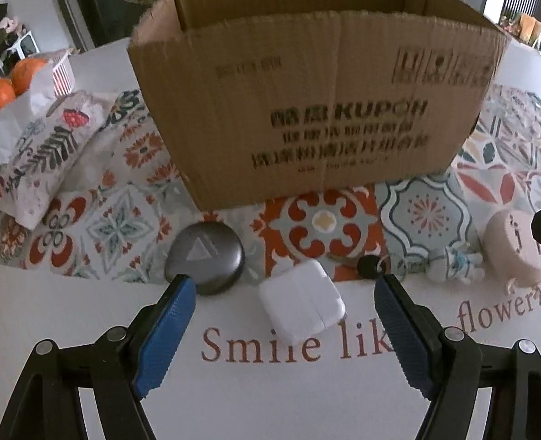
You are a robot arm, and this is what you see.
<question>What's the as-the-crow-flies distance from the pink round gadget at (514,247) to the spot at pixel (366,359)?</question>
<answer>Just about 0.137 m.</answer>
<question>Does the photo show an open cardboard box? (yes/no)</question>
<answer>Yes</answer>
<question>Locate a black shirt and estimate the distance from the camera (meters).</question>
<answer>I can't see the black shirt here.</answer>
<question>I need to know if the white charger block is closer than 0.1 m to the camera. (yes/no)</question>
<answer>No</answer>
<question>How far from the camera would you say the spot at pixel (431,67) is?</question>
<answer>About 0.125 m from the camera.</answer>
